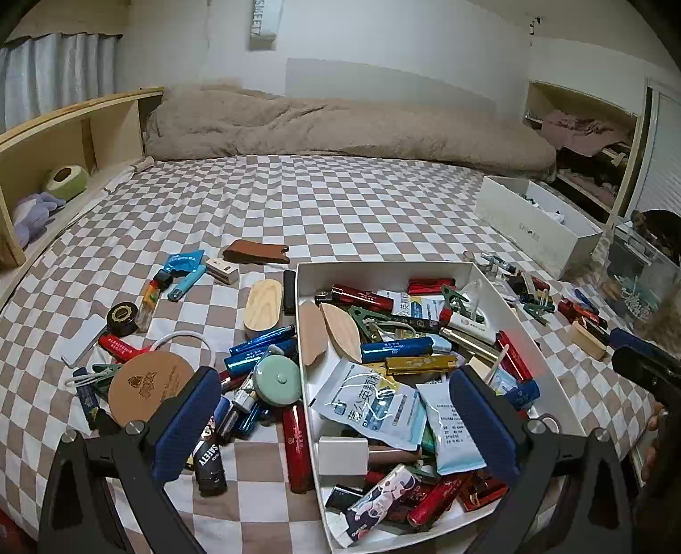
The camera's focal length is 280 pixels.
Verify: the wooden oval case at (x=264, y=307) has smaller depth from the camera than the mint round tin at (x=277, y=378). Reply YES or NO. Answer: NO.
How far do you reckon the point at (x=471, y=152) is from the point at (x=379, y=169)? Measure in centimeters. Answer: Approximately 48 centimeters.
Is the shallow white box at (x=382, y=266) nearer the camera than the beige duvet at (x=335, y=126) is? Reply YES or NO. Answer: YES.
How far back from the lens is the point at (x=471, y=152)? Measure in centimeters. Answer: Approximately 98 centimeters.
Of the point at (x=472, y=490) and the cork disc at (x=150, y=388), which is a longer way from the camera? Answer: The cork disc at (x=150, y=388).
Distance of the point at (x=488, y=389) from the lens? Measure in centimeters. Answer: Approximately 8 centimeters.
